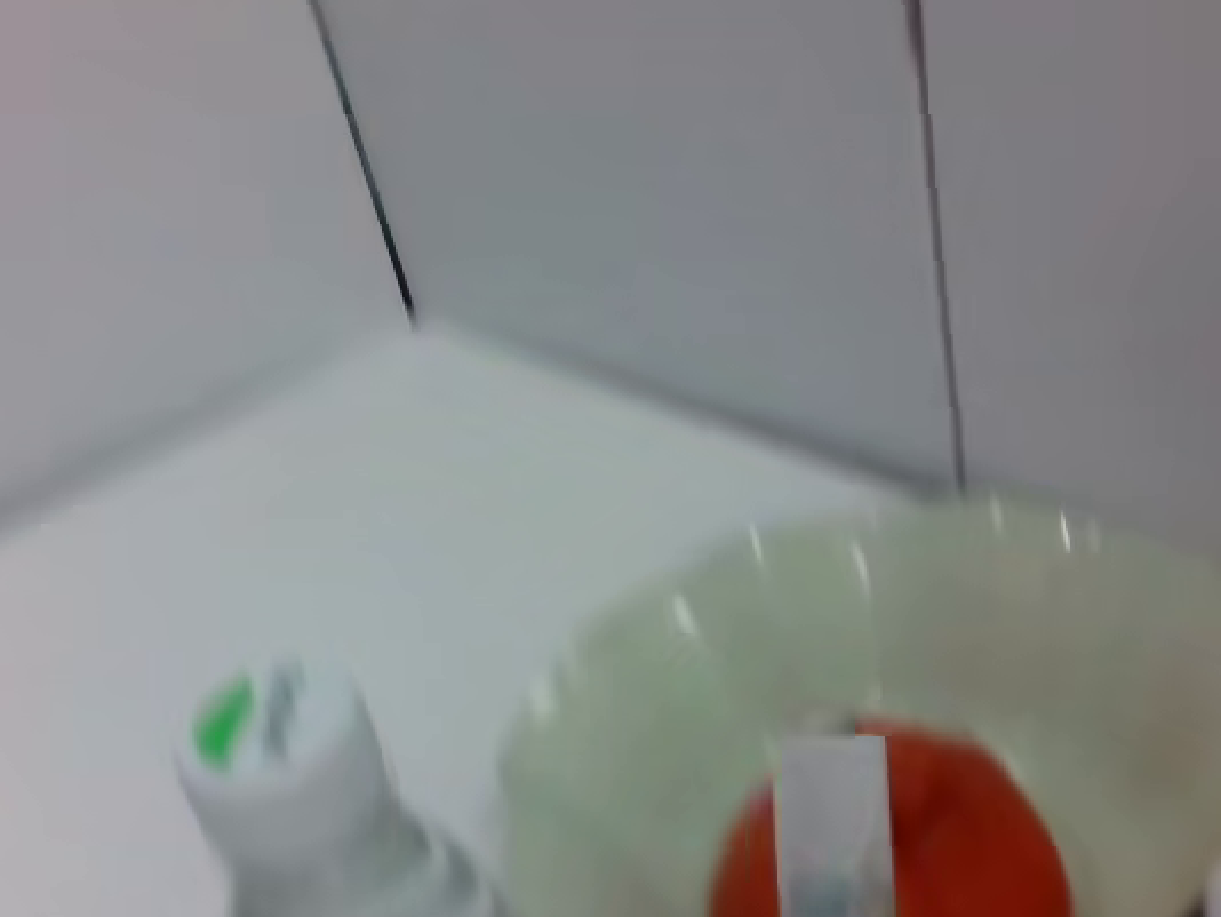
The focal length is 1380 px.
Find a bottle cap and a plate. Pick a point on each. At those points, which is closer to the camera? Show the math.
Bottle cap: pixel (277, 758), depth ~ 22.0 cm
Plate: pixel (1055, 636), depth ~ 41.8 cm
Comparison: 22.0 < 41.8
Closer to the camera: bottle cap
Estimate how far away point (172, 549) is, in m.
0.69
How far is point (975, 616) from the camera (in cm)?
43.1
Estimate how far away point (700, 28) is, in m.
0.54
